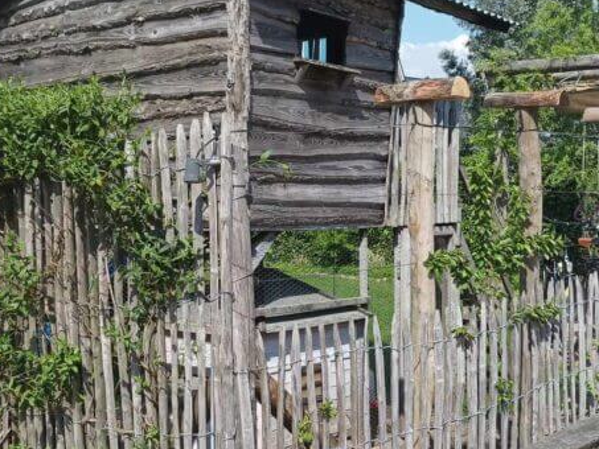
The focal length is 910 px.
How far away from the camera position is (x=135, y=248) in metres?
4.28

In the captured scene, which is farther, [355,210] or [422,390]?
[355,210]

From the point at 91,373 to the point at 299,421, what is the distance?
113 cm

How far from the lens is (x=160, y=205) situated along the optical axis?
168 inches

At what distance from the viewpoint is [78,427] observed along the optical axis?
15.3 ft

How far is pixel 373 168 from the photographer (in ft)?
30.0

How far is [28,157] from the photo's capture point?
4.59m

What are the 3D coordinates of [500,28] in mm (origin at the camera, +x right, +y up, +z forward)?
(2130, 2085, 9843)

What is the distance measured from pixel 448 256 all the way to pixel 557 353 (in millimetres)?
1543

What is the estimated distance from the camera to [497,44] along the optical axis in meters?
24.9

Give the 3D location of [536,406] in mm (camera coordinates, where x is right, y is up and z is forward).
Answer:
(1546, -1191, 6002)

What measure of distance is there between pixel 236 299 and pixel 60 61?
20.3 ft

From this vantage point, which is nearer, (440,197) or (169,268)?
(169,268)

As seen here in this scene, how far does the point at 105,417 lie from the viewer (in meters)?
4.56

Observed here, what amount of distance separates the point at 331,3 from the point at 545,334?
389cm

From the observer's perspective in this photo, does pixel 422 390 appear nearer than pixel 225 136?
No

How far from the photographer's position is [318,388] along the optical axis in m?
8.06

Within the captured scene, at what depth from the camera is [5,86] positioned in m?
5.01

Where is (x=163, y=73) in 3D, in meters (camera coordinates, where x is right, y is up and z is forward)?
(-1.22, 1.35, 8.13)

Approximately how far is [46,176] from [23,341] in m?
0.97

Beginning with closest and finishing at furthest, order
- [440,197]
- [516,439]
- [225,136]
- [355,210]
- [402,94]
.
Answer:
[225,136], [402,94], [516,439], [440,197], [355,210]

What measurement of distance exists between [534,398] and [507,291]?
785 mm

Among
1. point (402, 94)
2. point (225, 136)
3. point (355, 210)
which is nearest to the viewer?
point (225, 136)
